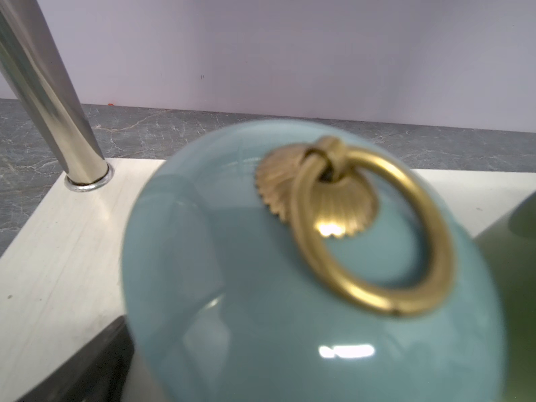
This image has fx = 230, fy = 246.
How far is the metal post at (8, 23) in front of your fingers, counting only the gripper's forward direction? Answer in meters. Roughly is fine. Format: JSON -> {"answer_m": 0.05}
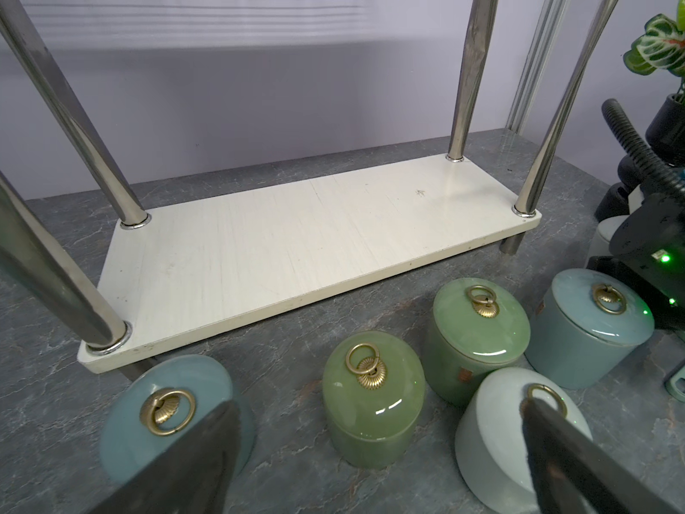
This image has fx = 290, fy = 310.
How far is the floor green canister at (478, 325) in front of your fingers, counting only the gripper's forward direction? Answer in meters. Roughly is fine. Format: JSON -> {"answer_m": 0.12}
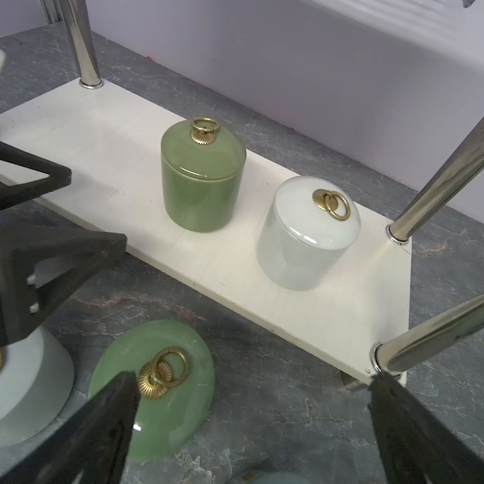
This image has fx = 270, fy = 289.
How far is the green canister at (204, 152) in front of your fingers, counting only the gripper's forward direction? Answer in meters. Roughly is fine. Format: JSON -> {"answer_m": 0.17}
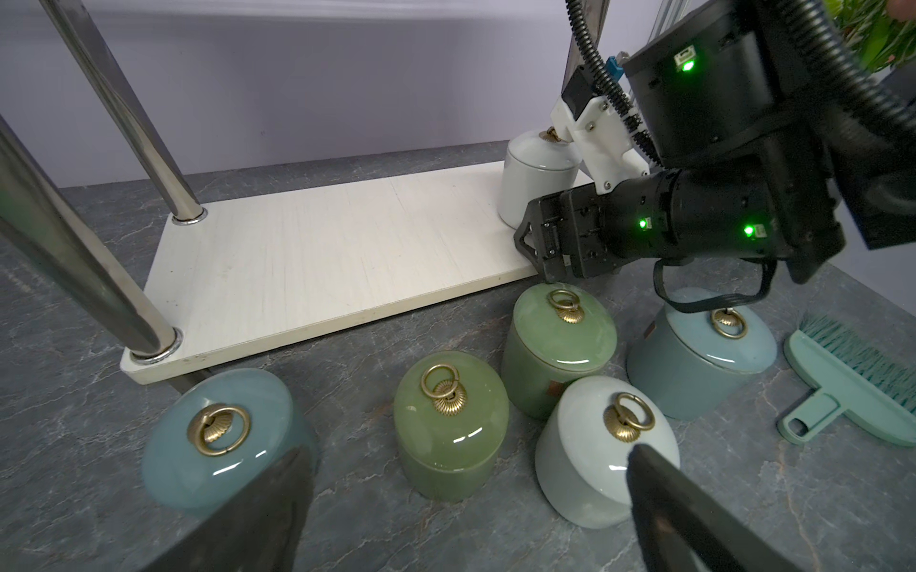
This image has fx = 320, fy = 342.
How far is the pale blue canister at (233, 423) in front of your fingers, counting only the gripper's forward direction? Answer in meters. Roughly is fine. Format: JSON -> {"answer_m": 0.07}
